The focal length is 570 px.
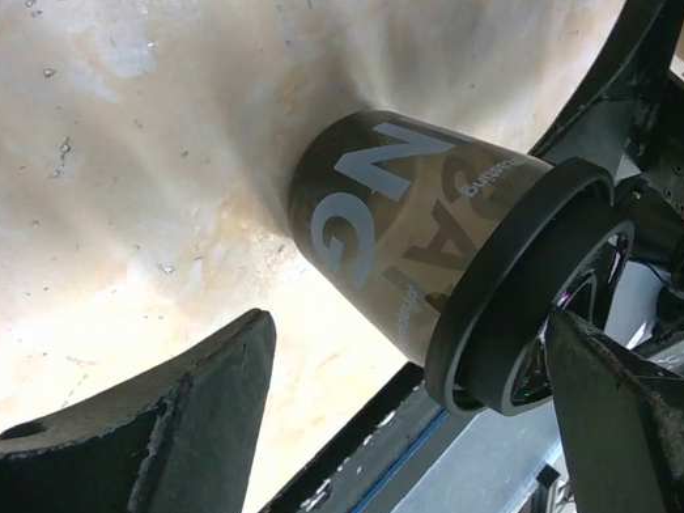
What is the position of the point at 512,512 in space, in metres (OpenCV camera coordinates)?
(0.245, 0.368, 0.791)

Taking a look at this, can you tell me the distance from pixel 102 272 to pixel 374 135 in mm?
97

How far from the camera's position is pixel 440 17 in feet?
0.729

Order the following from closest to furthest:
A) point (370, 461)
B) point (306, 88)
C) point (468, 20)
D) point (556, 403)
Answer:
1. point (556, 403)
2. point (306, 88)
3. point (468, 20)
4. point (370, 461)

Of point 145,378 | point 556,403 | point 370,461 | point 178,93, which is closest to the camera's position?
point 145,378

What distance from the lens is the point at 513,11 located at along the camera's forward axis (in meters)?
0.252

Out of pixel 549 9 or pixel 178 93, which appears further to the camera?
pixel 549 9

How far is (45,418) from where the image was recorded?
0.089 m

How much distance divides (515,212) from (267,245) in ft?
0.346

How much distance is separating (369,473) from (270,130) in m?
0.275

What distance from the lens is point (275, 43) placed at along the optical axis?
0.180 metres

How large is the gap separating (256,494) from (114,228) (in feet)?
0.618

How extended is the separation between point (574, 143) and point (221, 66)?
14.1 cm

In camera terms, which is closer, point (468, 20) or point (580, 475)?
point (580, 475)

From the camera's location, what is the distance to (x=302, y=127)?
20.4 cm

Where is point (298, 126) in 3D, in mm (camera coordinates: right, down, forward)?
(-15, -46, 203)

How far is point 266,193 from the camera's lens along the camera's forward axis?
0.681 feet

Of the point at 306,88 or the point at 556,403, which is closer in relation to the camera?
the point at 556,403

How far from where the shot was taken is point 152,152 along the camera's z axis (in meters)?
0.171

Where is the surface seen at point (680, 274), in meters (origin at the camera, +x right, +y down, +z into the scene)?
(0.274, 0.014, 0.427)

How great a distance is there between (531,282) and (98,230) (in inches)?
4.87

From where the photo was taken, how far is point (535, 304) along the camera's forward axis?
142mm

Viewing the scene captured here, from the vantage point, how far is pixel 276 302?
0.790 feet
